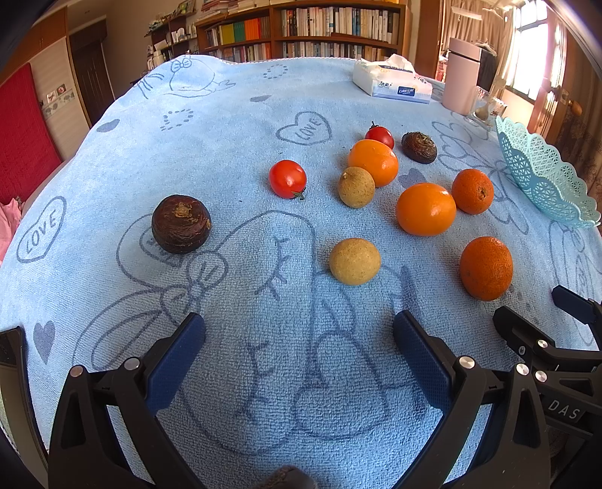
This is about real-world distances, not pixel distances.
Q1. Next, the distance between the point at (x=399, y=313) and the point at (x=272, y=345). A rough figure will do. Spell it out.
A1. sixty-three millimetres

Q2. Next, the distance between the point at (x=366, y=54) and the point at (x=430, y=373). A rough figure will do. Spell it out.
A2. one thousand four hundred forty-eight millimetres

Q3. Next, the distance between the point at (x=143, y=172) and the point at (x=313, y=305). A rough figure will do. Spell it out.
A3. two hundred nine millimetres

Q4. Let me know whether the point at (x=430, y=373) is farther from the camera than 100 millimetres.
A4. no

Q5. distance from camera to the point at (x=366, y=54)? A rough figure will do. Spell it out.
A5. nine hundred fifteen millimetres

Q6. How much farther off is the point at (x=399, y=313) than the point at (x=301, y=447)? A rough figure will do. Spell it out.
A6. twenty-nine millimetres

